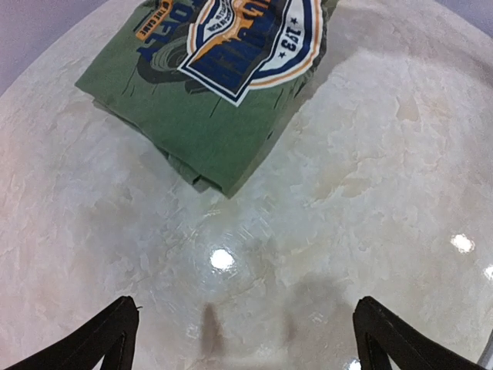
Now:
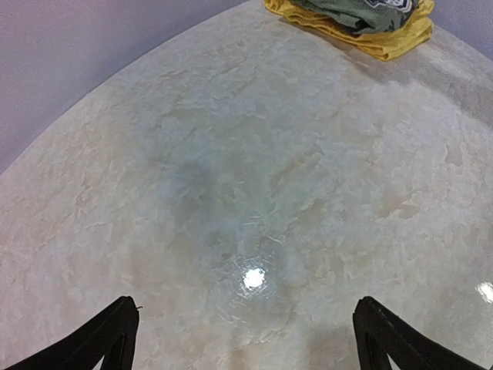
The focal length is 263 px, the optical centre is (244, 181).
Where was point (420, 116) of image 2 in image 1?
[360, 66]
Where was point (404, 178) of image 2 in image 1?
[345, 144]
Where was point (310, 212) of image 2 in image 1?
[223, 205]
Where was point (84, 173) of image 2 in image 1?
out of view
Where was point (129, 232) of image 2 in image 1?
[34, 256]
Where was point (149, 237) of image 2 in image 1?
[52, 260]
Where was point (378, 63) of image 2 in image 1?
hidden
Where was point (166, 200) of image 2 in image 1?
[63, 213]
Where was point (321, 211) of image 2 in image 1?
[237, 202]
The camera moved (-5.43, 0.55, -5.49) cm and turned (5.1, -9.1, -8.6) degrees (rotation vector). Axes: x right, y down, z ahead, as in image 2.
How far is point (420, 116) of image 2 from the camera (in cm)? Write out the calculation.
In image 1: (360, 66)
Lens distortion: too large to triangulate
Estimated depth: about 28.9 cm
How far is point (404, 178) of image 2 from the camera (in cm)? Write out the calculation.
In image 1: (345, 144)
Lens distortion: too large to triangulate
Estimated depth: about 25.5 cm
